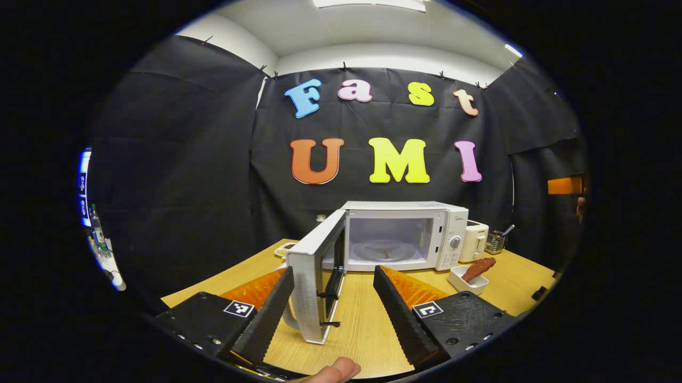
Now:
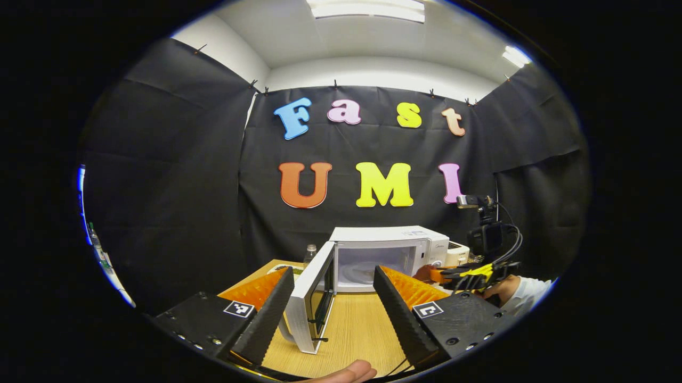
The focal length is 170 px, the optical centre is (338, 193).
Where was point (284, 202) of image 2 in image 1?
[295, 178]
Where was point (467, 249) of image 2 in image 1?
[485, 227]
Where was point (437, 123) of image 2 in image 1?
[450, 103]
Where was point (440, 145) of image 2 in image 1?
[454, 123]
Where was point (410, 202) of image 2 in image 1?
[426, 178]
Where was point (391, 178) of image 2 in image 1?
[406, 154]
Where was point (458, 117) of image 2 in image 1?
[470, 98]
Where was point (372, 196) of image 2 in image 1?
[386, 171]
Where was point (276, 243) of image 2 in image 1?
[287, 221]
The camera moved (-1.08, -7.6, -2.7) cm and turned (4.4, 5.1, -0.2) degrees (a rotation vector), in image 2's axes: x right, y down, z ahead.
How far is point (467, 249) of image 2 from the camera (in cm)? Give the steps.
In image 1: (485, 227)
Lens distortion: too large to triangulate
Estimated depth ~ 48.6 cm
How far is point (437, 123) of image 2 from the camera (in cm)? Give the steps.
In image 1: (450, 103)
Lens distortion: too large to triangulate
Estimated depth ~ 95.1 cm
